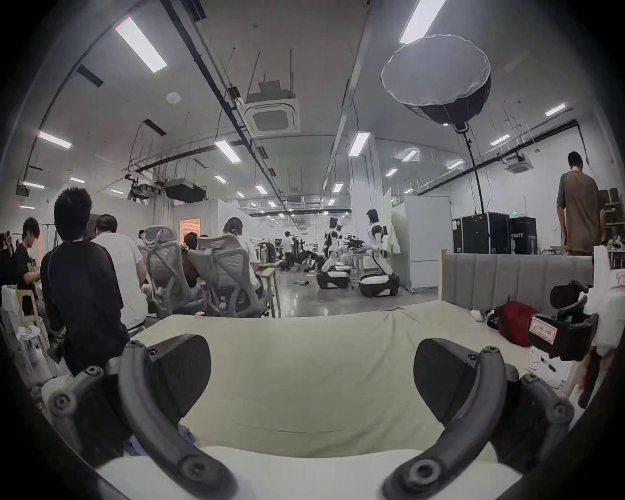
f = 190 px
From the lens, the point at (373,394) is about 42 centimetres away.
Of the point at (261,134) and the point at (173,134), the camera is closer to the point at (261,134).
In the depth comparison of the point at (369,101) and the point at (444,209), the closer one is the point at (444,209).
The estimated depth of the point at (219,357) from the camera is 62 centimetres.
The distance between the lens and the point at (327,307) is 275 centimetres.
